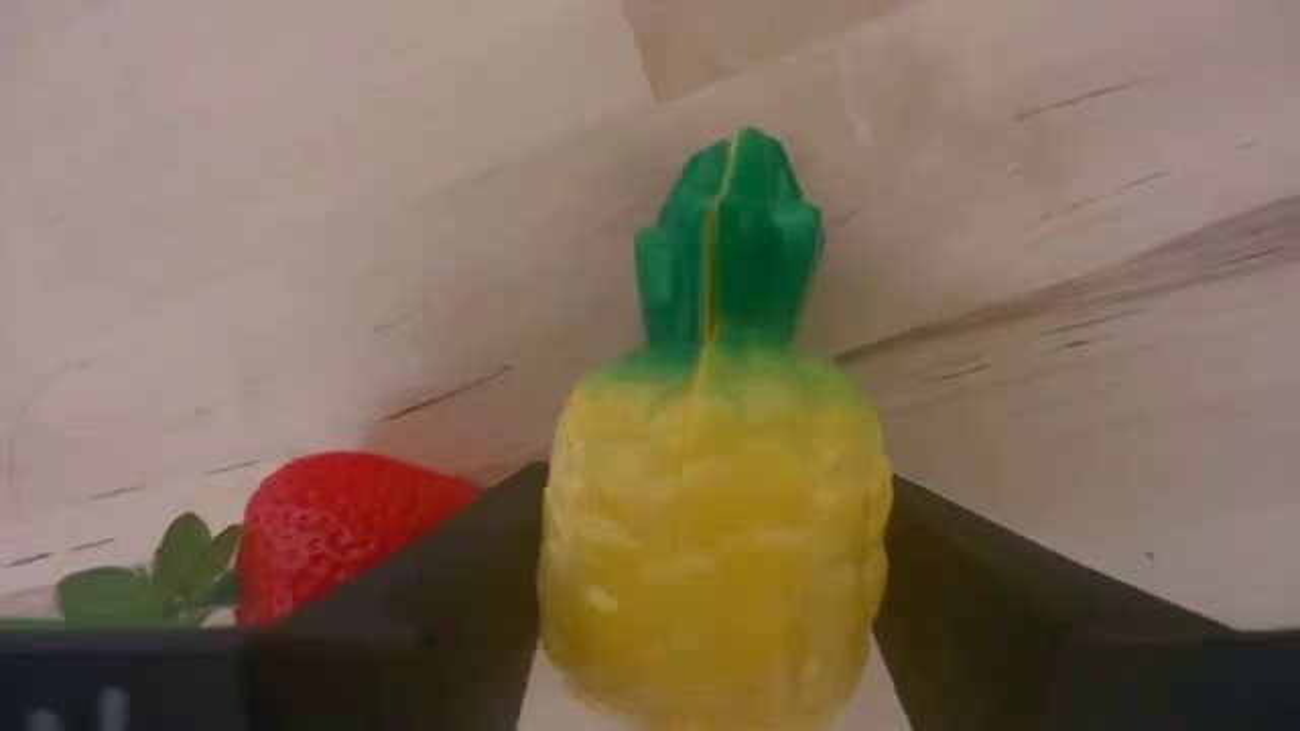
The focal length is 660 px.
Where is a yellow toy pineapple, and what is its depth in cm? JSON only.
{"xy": [720, 494], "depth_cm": 7.2}
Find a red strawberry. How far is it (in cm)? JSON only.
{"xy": [340, 508], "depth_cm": 9.7}
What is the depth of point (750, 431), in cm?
7.4
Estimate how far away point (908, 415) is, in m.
0.111
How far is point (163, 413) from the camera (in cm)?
12.8
